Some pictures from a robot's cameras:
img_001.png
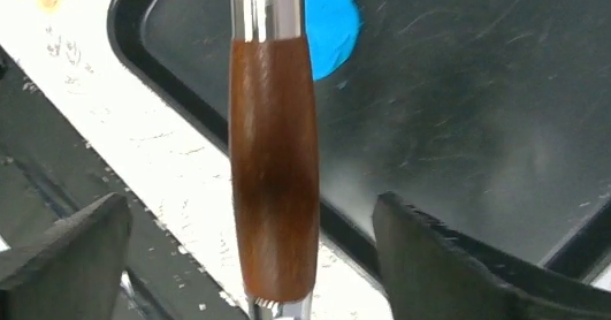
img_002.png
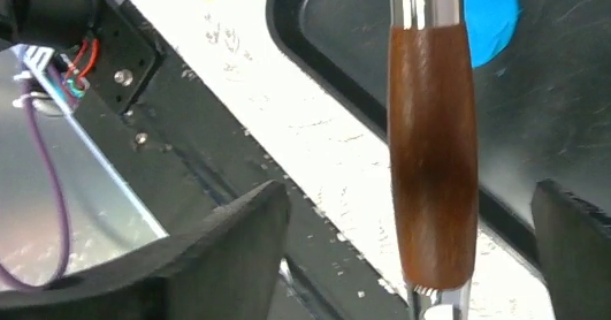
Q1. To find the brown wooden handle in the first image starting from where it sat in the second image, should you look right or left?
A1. Left.

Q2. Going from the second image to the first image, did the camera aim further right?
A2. Yes.

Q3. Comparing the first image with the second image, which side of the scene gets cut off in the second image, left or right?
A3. Right.

